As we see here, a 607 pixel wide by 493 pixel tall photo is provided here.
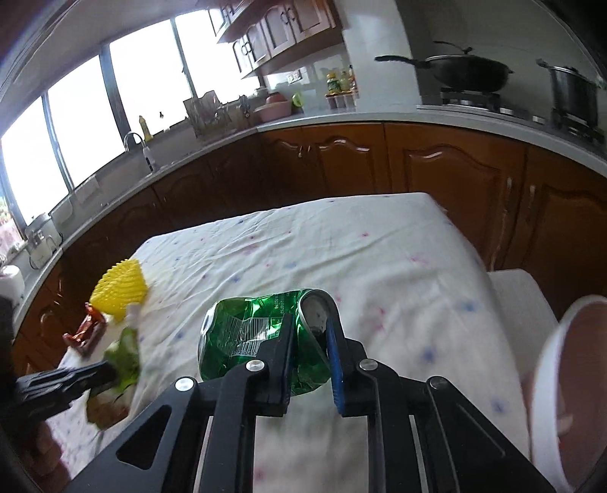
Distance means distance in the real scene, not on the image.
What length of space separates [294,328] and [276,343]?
1.4 centimetres

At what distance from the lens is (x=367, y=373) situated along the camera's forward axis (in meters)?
0.070

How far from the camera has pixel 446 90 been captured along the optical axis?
1.780ft

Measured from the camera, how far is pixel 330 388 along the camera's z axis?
15.6cm

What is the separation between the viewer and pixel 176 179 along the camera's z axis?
1.095 meters

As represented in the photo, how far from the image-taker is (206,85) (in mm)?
1422

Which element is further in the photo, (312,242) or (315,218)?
(315,218)

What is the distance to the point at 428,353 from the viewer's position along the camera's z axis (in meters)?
0.155

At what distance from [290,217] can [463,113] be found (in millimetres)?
574

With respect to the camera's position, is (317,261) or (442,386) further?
(317,261)

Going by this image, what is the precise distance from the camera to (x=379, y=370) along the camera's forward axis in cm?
7.1

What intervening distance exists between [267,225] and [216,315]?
26.8 cm

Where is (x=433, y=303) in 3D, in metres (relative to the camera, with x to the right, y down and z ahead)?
(0.113, 0.039, 0.187)

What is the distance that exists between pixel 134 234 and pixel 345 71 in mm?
1546

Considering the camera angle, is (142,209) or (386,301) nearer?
(386,301)

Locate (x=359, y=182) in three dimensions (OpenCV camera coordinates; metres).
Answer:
(0.205, -0.310, 0.875)

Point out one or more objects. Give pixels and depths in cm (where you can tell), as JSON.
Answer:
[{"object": "white round bin", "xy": [550, 360]}, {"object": "crushed green can", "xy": [247, 330], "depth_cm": 12.3}, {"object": "pouch", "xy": [125, 349]}]

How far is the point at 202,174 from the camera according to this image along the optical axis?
117.5 centimetres
